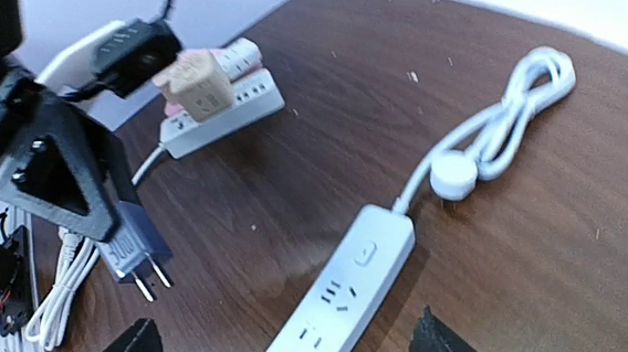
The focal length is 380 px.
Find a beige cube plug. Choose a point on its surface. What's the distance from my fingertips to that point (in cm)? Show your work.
Where the fingertips would meet: pixel (286, 341), depth: about 9.2 cm
Beige cube plug: pixel (200, 85), depth: about 40.6 cm
Forward = object depth - fingertip depth = 40.6 - 9.2 = 31.4 cm
Right of the fingertips: about -9.0 cm
Down from the fingertips: about -11.6 cm
Straight-line distance = sqrt(forward^2 + right^2 + down^2) = sqrt(31.4^2 + (-9.0)^2 + (-11.6)^2) = 34.7 cm
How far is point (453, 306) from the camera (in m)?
0.23
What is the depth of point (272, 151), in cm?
40.8
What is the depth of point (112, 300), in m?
0.34
